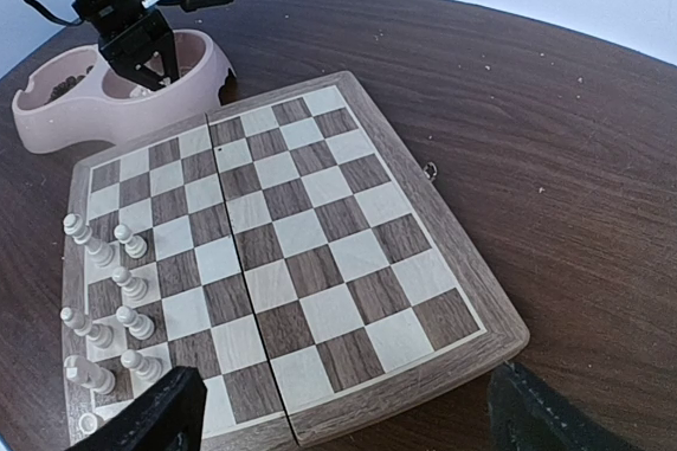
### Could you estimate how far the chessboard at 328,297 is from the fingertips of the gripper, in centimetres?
14.1 centimetres

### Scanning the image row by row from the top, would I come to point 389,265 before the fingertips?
yes

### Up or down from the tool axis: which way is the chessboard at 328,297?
down

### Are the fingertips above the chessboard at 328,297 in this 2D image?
no

